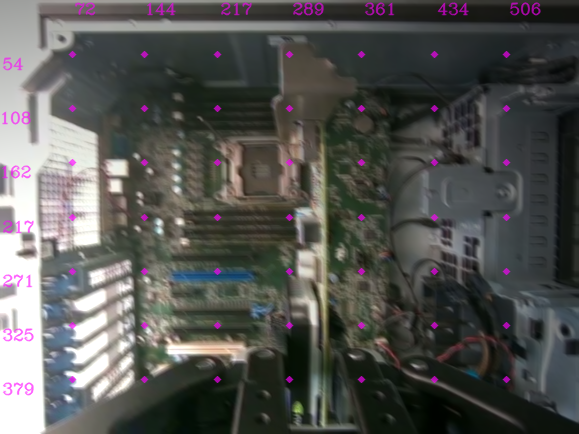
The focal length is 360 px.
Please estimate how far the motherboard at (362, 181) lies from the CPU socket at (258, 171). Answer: Going straight from the motherboard at (362, 181) to the CPU socket at (258, 171) covers 0.115 m.
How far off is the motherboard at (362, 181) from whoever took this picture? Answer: Looking through the camera, the motherboard at (362, 181) is about 0.390 m away.
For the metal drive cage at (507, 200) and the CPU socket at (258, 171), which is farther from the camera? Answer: Of the metal drive cage at (507, 200) and the CPU socket at (258, 171), the one sitting further away is the CPU socket.
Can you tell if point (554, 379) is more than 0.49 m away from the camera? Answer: nope
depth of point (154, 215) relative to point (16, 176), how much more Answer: Seen from the camera, point (154, 215) lies further off than point (16, 176) by about 0.149 m.
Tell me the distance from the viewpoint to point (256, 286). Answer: Looking through the camera, point (256, 286) is about 0.401 m away.
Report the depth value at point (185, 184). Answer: The range from the camera to point (185, 184) is 0.395 m.
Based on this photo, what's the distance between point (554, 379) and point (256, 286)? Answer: Measured point to point, point (554, 379) and point (256, 286) are 0.288 m apart.
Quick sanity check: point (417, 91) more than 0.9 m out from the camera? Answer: nope
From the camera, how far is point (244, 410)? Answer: Point (244, 410) sits 0.076 m from the camera.
